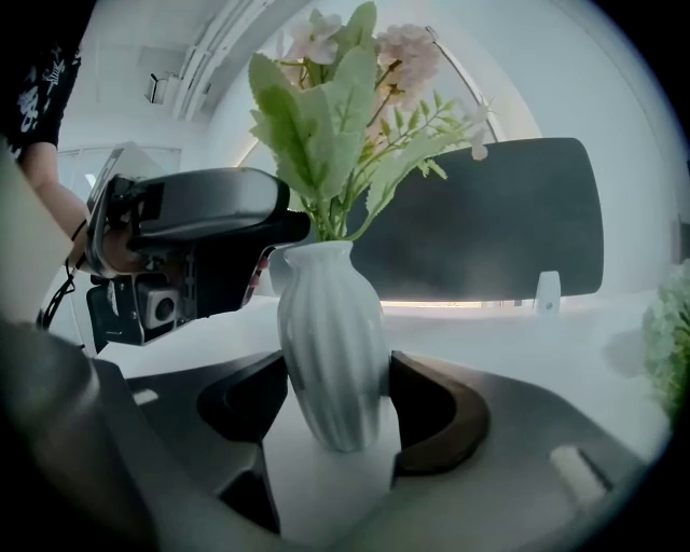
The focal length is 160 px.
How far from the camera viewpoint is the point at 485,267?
0.192m

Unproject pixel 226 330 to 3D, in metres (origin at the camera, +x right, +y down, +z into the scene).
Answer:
(-0.256, 0.129, 0.310)

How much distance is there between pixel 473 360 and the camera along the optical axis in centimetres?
12.5

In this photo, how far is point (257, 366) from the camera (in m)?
0.065

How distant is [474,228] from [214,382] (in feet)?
0.989

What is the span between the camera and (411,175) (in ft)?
0.746

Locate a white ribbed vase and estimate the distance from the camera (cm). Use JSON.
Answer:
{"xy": [329, 346], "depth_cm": 6.2}

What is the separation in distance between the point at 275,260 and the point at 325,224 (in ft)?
1.522

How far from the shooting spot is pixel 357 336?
0.064 m

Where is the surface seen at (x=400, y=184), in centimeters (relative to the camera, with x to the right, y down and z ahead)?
(9.8, -14.6, 24.1)

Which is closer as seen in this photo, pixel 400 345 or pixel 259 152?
pixel 400 345

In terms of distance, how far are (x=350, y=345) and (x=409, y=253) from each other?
232 mm

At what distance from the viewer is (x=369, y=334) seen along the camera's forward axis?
2.60 inches

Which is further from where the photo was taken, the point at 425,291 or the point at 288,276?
the point at 288,276

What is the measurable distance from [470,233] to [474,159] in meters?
0.112

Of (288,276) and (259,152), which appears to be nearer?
(288,276)

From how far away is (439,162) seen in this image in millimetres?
198

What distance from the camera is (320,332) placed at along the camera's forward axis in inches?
2.48
